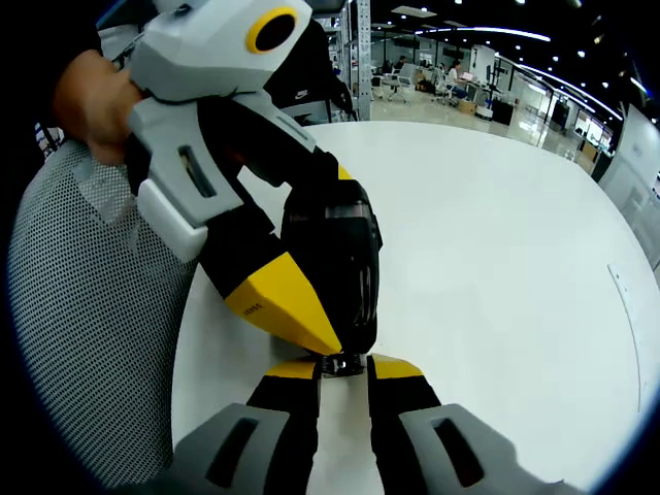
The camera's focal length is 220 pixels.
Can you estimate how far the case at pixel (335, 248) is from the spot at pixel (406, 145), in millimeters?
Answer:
They're about 316 millimeters apart.
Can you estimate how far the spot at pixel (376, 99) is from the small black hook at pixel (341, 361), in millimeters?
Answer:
They're about 4521 millimeters apart.
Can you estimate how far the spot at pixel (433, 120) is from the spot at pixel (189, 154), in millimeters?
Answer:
They're about 3671 millimeters apart.
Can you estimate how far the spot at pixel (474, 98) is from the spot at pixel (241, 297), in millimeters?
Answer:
They're about 5209 millimeters apart.
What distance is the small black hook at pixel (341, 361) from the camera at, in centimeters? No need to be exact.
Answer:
I'd estimate 11 centimeters.
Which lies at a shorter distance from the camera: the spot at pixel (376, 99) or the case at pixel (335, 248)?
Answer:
The case at pixel (335, 248) is closer to the camera.
